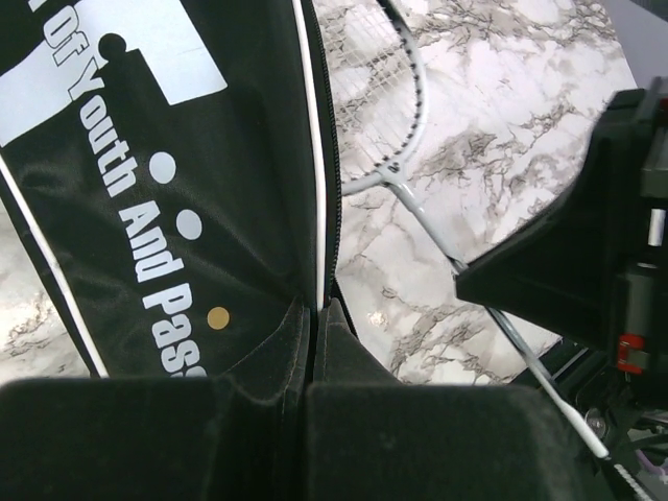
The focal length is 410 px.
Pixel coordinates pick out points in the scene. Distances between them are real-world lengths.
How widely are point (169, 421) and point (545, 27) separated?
1.876ft

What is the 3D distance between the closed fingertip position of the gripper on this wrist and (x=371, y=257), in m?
0.17

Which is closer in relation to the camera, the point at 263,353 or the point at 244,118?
the point at 263,353

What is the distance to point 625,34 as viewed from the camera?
1.787ft

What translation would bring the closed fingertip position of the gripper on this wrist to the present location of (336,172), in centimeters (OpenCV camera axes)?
(0.6, -4.7, -1.1)

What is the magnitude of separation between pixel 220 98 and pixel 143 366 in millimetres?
108

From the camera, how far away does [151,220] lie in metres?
0.16

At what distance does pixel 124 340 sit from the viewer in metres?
0.16

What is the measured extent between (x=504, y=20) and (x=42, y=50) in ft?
1.44

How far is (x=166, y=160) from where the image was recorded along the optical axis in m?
0.15

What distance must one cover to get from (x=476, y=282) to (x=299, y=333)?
0.14 meters

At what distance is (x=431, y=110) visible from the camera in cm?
36.8

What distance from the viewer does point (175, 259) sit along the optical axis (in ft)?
0.51

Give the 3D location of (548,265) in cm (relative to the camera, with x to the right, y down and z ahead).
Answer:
(9.7, 0.5, 18.5)

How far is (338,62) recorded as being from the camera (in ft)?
1.09

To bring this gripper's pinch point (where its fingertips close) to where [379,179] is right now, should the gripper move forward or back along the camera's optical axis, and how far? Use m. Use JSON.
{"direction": "forward", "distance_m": 0.072}

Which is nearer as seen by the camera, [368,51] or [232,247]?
[232,247]

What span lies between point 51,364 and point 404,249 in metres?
0.25

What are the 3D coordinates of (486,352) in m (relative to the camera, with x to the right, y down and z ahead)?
(0.130, 0.084, 0.353)

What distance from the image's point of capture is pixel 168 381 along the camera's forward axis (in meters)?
0.03

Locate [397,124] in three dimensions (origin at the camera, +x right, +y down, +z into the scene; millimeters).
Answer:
(51, -112, 348)

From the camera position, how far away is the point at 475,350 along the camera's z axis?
1.141 ft

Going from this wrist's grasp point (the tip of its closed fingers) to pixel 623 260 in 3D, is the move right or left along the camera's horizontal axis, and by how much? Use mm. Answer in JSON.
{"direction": "right", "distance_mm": 113}

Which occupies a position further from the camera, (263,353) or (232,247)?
(232,247)

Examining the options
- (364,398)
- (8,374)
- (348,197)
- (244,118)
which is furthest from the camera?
(348,197)

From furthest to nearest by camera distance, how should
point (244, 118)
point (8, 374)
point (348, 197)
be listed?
point (348, 197) → point (8, 374) → point (244, 118)

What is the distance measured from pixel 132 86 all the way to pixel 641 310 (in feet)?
0.69
